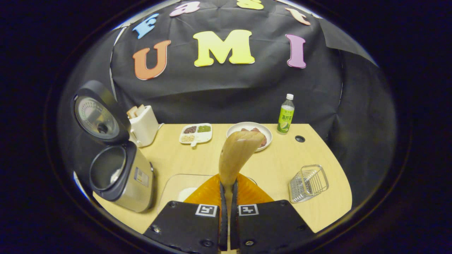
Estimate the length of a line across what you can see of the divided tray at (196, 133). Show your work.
True span ~ 16.3 cm
Opposite edges: (179, 136), (212, 133)
Span in the image = sqrt((212 - 179)**2 + (136 - 133)**2) = 33 px
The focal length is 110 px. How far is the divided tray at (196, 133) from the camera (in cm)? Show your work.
Distance = focal length * true span / span in the image = 110 * 16.3 / 33 = 54.3 cm
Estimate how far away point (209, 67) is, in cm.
56.0
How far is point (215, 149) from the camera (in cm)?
45.5
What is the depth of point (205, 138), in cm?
50.3
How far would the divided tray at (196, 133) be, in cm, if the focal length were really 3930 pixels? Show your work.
Distance = focal length * true span / span in the image = 3930 * 16.3 / 33 = 1941.2 cm
